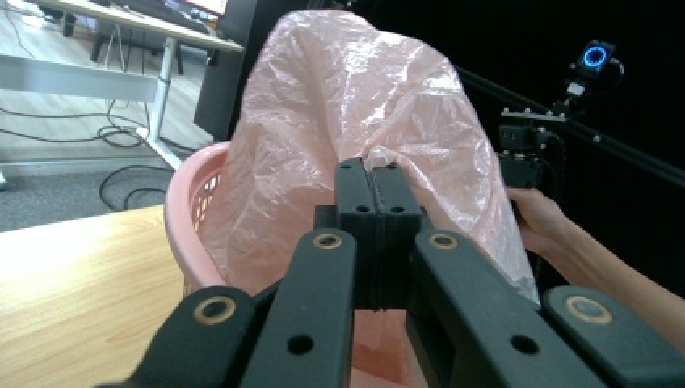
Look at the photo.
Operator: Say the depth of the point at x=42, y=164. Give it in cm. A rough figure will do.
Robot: Maybe 152 cm.
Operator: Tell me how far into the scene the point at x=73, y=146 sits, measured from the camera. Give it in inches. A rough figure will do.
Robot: The depth is 68 in.
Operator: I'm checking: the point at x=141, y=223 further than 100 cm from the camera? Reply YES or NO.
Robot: NO
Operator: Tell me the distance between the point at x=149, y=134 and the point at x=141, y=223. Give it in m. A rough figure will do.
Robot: That's roughly 1.73 m.
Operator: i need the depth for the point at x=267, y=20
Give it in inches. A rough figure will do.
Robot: Somewhere near 65 in.
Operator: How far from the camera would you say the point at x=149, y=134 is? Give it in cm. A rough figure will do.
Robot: 202 cm or so.
